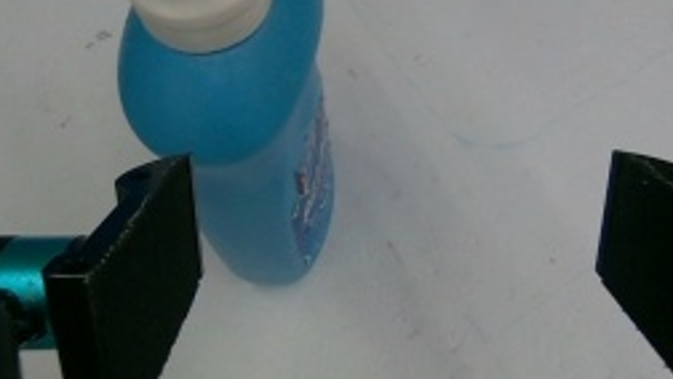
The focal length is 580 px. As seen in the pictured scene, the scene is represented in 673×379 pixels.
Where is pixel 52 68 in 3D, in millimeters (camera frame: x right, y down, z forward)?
(-165, -71, 333)

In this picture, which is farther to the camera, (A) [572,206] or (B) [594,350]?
(A) [572,206]

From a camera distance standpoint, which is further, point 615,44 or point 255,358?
point 615,44

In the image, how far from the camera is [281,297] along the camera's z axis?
28.7 cm

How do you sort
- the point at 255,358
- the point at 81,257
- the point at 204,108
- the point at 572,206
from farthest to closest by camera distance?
the point at 572,206, the point at 255,358, the point at 204,108, the point at 81,257

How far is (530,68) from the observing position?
33.2cm

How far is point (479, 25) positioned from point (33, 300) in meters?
0.316

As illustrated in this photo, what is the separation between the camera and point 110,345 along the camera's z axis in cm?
7.1

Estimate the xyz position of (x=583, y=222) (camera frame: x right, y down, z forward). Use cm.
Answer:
(12.8, 1.7, 30.0)

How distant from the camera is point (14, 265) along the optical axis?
7.5 cm

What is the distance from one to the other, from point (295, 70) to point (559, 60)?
0.238 meters

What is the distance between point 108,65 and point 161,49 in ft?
0.720

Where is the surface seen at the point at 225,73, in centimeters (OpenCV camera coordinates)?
(-2.6, -2.8, 13.7)

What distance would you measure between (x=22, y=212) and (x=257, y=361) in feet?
0.481

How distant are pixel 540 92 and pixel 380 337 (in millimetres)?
164

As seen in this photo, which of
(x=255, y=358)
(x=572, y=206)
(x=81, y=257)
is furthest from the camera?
(x=572, y=206)

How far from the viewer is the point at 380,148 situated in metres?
0.314

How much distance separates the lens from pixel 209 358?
278 mm

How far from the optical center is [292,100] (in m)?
0.149

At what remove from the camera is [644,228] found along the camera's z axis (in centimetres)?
9.1

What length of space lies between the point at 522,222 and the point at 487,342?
64 millimetres

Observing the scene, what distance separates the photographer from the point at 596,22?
342 millimetres
